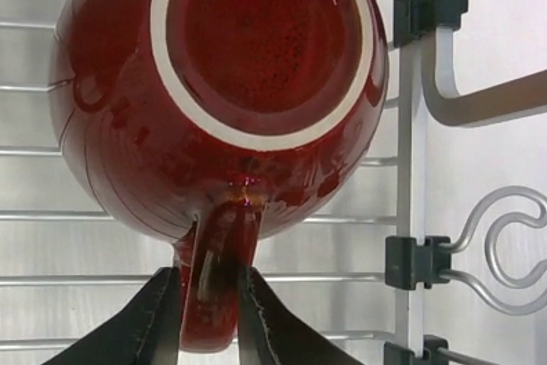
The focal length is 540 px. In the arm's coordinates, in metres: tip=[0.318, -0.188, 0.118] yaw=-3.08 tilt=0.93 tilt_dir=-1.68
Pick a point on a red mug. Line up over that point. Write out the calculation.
Red mug: at (224, 60)
Spot straight below the gripper: (206, 281)
Error right in the image ≈ -0.001 m
Error up in the image ≈ 0.054 m
Image right, in the arm's axes = (cos(yaw), sin(yaw)) = (cos(-3.08), sin(-3.08)) = (-0.998, -0.062)
Image up, in the arm's axes = (-sin(yaw), cos(yaw)) = (0.062, -0.998)
Move = error right × image right + error up × image up = -0.001 × (-0.998, -0.062) + 0.054 × (0.062, -0.998) = (0.004, -0.054) m
New position = tip + move = (0.318, -0.188) + (0.004, -0.054) = (0.322, -0.242) m
Distance to move = √(0.004² + (-0.054)²) = 0.054 m
Lined up to begin with (within 0.02 m)? 0.054 ≥ 0.02, so no
